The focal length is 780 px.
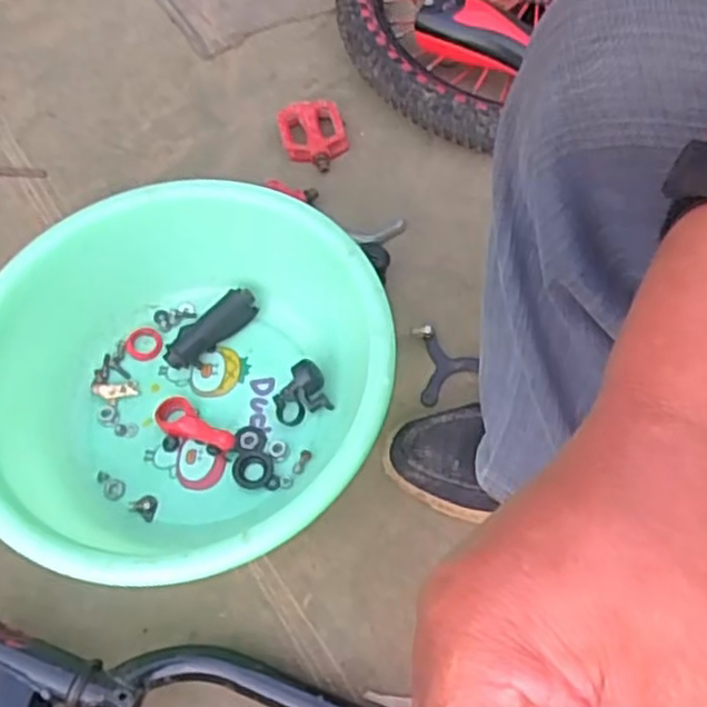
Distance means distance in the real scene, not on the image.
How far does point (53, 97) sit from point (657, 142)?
0.850 m

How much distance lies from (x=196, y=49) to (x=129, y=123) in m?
0.149

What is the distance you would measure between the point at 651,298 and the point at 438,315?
571 millimetres

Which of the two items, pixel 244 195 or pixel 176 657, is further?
pixel 244 195

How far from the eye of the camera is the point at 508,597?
0.594 feet

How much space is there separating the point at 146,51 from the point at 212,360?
0.463 m

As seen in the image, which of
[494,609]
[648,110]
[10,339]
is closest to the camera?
[494,609]

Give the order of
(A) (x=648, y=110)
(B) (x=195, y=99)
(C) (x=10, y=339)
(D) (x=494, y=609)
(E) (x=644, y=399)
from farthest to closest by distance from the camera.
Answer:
(B) (x=195, y=99), (C) (x=10, y=339), (A) (x=648, y=110), (E) (x=644, y=399), (D) (x=494, y=609)

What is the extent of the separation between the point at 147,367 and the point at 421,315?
0.274m

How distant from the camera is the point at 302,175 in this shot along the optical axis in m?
0.880

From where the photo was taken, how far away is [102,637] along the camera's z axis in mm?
661

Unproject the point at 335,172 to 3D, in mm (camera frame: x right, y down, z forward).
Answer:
(-21, -208, 889)

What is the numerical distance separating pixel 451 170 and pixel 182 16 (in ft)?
1.421

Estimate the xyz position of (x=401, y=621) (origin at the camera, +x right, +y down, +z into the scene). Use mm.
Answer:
(41, 222, 654)

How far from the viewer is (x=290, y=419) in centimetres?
73.5

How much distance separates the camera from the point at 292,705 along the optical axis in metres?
0.605

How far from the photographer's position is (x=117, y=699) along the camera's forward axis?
0.583m

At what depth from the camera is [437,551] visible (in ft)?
2.242

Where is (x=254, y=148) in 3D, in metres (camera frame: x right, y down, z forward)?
(-0.115, -0.238, 0.899)

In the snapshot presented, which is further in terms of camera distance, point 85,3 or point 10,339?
point 85,3

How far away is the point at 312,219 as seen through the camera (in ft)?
2.282

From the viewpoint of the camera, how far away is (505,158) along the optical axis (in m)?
0.395

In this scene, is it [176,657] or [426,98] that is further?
[426,98]
